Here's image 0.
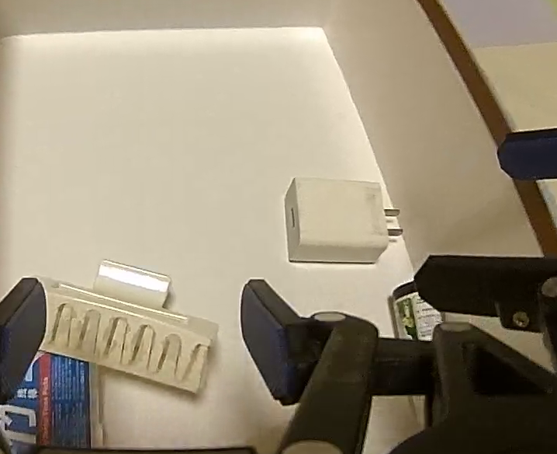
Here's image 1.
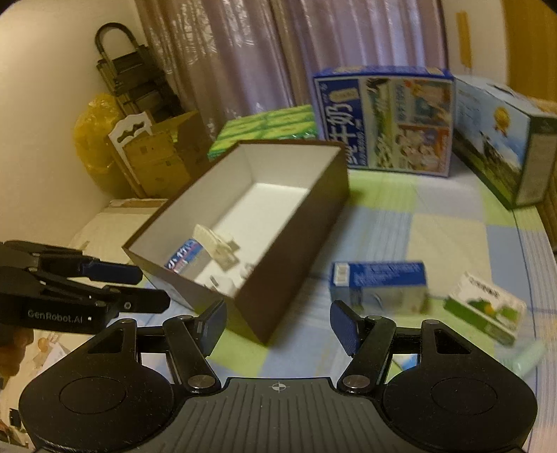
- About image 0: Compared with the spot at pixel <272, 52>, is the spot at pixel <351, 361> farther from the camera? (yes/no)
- No
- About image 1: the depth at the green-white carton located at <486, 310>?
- 0.243 metres
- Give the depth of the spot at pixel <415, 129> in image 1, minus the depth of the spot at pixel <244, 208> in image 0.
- 0.122 metres
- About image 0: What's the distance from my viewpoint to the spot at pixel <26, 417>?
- 0.220 metres
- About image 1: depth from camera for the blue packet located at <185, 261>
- 0.441 metres
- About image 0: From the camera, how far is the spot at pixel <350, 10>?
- 0.375 metres
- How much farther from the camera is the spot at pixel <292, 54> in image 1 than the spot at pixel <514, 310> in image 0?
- 1.081 metres
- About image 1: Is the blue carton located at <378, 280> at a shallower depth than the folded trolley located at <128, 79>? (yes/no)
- Yes
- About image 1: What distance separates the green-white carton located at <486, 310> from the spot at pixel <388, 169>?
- 0.384 metres
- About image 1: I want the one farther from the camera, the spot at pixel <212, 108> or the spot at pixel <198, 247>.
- The spot at pixel <212, 108>
